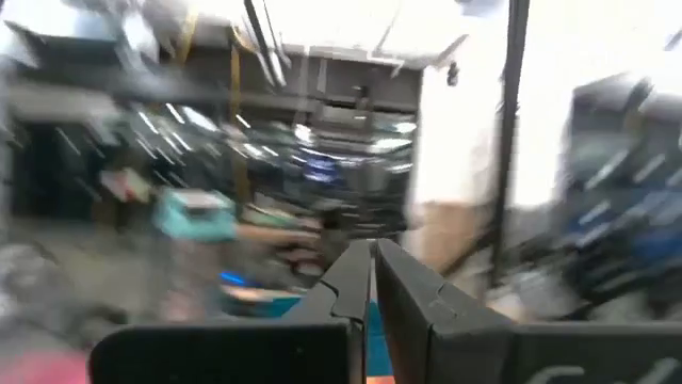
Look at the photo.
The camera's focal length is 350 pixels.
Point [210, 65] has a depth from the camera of 461 centimeters.
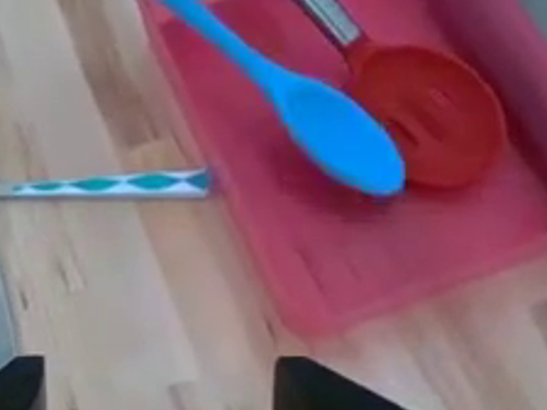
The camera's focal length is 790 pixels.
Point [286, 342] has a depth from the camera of 45 centimeters.
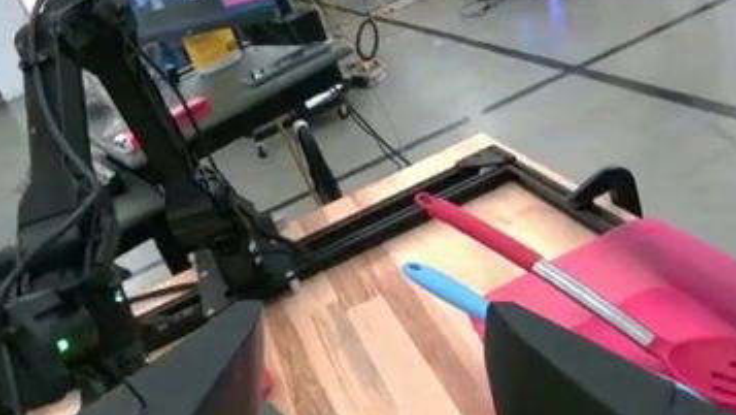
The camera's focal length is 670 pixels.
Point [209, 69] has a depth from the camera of 145 centimeters.
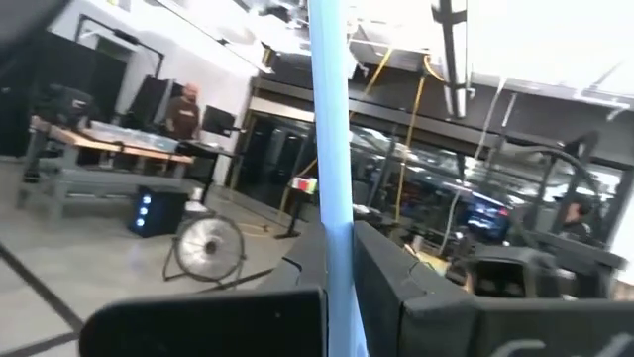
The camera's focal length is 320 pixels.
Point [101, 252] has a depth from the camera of 261 centimeters.
